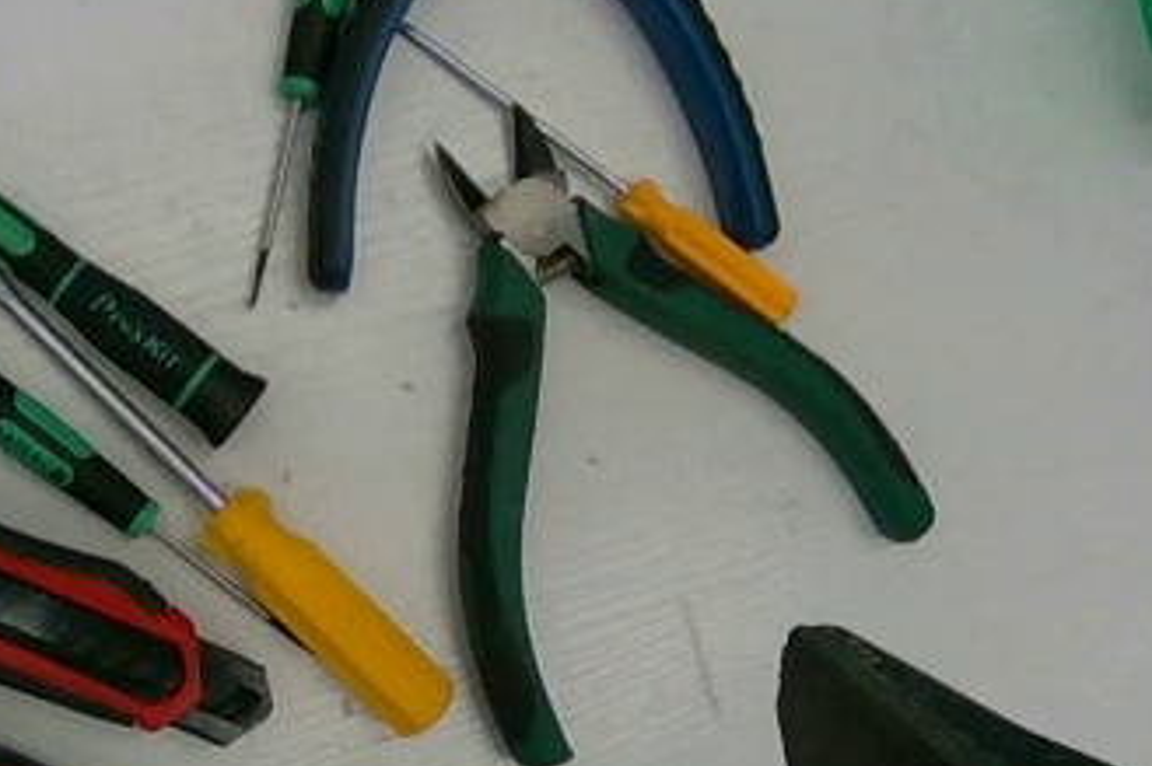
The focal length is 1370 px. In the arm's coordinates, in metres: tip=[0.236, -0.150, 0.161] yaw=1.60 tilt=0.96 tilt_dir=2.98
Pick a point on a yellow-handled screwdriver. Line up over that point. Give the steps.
Yellow-handled screwdriver: at (306, 589)
Going straight down, the gripper lands at: (214, 609)
Gap right in the picture: about 0.018 m
Gap up in the picture: about 0.004 m
Picture right, in the arm's axes = (cos(yaw), sin(yaw)) = (cos(1.60), sin(1.60)) = (-0.029, 1.000)
Picture up, in the arm's axes = (-sin(yaw), cos(yaw)) = (-1.000, -0.029)
Move = gap right * picture right + gap up * picture up = 0.018 * (-0.029, 1.000) + 0.004 * (-1.000, -0.029) = (-0.005, 0.018) m
Target = tip + move = (0.236, -0.150) + (-0.005, 0.018) = (0.231, -0.132) m
Distance to move = sqrt((-0.005)^2 + 0.018^2) = 0.019 m
Lined up already (within 0.02 m)? 0.019 < 0.02, so yes
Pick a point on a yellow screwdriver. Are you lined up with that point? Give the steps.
Yellow screwdriver: at (684, 236)
Going straight down, the gripper lands at: (214, 609)
Gap right in the picture: about 0.111 m
Gap up in the picture: about 0.088 m
Picture right, in the arm's axes = (cos(yaw), sin(yaw)) = (cos(1.60), sin(1.60)) = (-0.029, 1.000)
Picture up, in the arm's axes = (-sin(yaw), cos(yaw)) = (-1.000, -0.029)
Move = gap right * picture right + gap up * picture up = 0.111 * (-0.029, 1.000) + 0.088 * (-1.000, -0.029) = (-0.091, 0.108) m
Target = tip + move = (0.236, -0.150) + (-0.091, 0.108) = (0.145, -0.042) m
Distance to move = sqrt((-0.091)^2 + 0.108^2) = 0.141 m
Lined up (within 0.02 m)? 0.141 >= 0.02, so no
